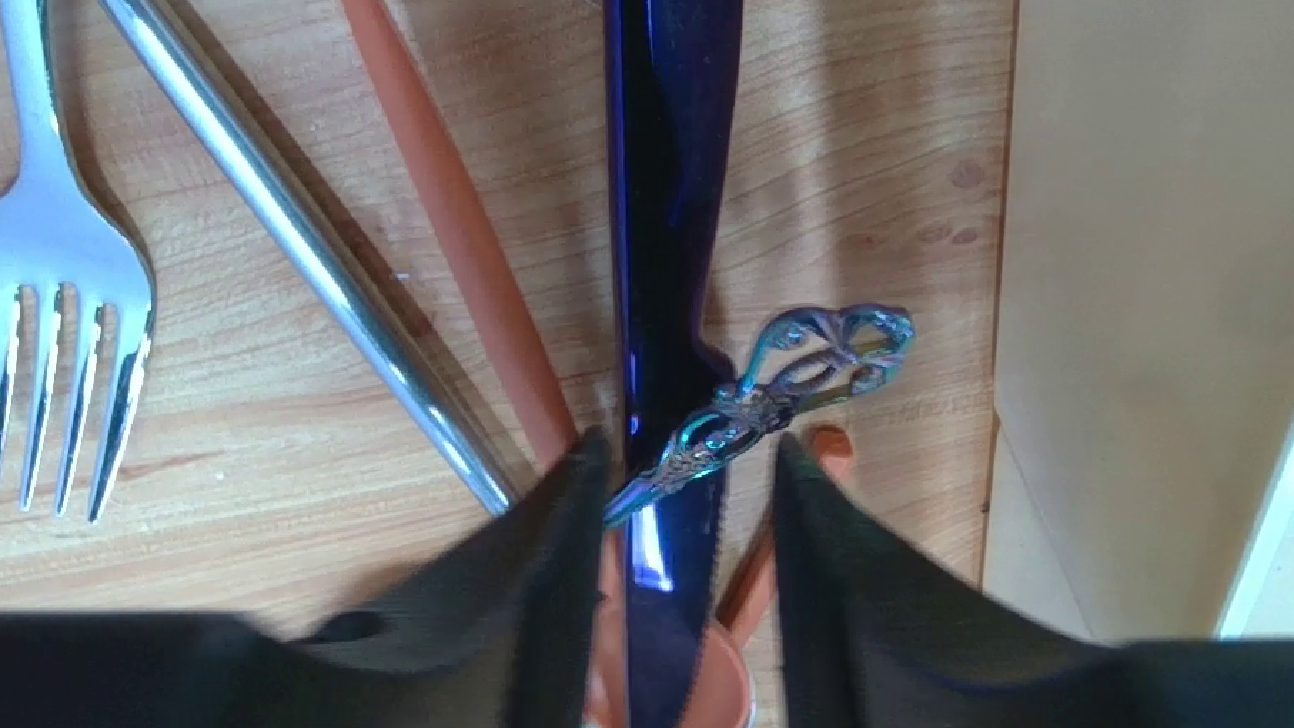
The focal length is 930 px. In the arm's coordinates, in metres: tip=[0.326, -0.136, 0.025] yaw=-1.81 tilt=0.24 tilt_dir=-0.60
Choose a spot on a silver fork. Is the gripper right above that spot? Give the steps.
Silver fork: at (56, 253)
Going straight down, the gripper lands at: (686, 436)
Error right in the picture: about -0.092 m
Error up in the picture: about 0.032 m
Picture right, in the arm's axes = (cos(yaw), sin(yaw)) = (cos(-1.81), sin(-1.81)) = (-0.237, -0.972)
Picture up, in the arm's axes = (-sin(yaw), cos(yaw)) = (0.972, -0.237)
Move = error right * picture right + error up * picture up = -0.092 * (-0.237, -0.972) + 0.032 * (0.972, -0.237) = (0.053, 0.082) m
Goal = tip + move = (0.326, -0.136) + (0.053, 0.082) = (0.379, -0.054) m
Distance to move = sqrt(0.053^2 + 0.082^2) = 0.098 m
Lined up (within 0.02 m)? 0.098 >= 0.02, so no
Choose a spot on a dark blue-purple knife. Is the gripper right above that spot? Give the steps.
Dark blue-purple knife: at (689, 64)
Going straight down, the gripper lands at: (686, 436)
Error right in the picture: about 0.001 m
Error up in the picture: about 0.060 m
Picture right, in the arm's axes = (cos(yaw), sin(yaw)) = (cos(-1.81), sin(-1.81)) = (-0.237, -0.972)
Picture up, in the arm's axes = (-sin(yaw), cos(yaw)) = (0.972, -0.237)
Move = error right * picture right + error up * picture up = 0.001 * (-0.237, -0.972) + 0.060 * (0.972, -0.237) = (0.058, -0.015) m
Goal = tip + move = (0.326, -0.136) + (0.058, -0.015) = (0.384, -0.151) m
Distance to move = sqrt(0.058^2 + (-0.015)^2) = 0.060 m
Lined up (within 0.02 m)? 0.060 >= 0.02, so no
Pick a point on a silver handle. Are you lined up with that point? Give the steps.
Silver handle: at (207, 103)
Going straight down, the gripper lands at: (686, 436)
Error right in the picture: about -0.063 m
Error up in the picture: about 0.056 m
Picture right, in the arm's axes = (cos(yaw), sin(yaw)) = (cos(-1.81), sin(-1.81)) = (-0.237, -0.972)
Picture up, in the arm's axes = (-sin(yaw), cos(yaw)) = (0.972, -0.237)
Move = error right * picture right + error up * picture up = -0.063 * (-0.237, -0.972) + 0.056 * (0.972, -0.237) = (0.069, 0.048) m
Goal = tip + move = (0.326, -0.136) + (0.069, 0.048) = (0.395, -0.088) m
Distance to move = sqrt(0.069^2 + 0.048^2) = 0.084 m
Lined up (within 0.02 m)? 0.084 >= 0.02, so no
